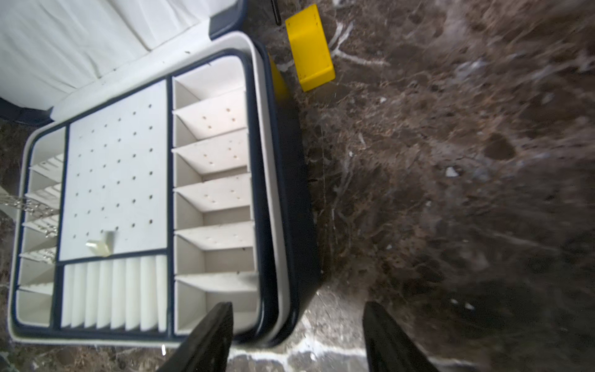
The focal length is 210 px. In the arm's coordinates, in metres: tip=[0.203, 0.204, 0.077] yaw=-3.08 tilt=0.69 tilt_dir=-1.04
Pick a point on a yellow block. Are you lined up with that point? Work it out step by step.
Yellow block: pixel (310, 52)
Spot straight below the gripper: (295, 310)
Gap right in the image ≈ -0.008 m (measured parallel to the ground, though from here the point appears right of the landing spot)
Gap up in the image ≈ 0.164 m
Image right, in the arm's axes = (cos(yaw), sin(yaw)) = (cos(-3.08), sin(-3.08)) = (-0.998, -0.062)
Image up, in the arm's axes = (-sin(yaw), cos(yaw)) = (0.062, -0.998)
Move = gap right × image right + gap up × image up = -0.008 × (-0.998, -0.062) + 0.164 × (0.062, -0.998) = (0.018, -0.163) m
New position = tip + move = (0.203, 0.204) + (0.018, -0.163) = (0.221, 0.041) m
Length of the move = √(0.018² + (-0.163)²) = 0.164 m
Lined up (within 0.02 m)? 0.164 ≥ 0.02, so no
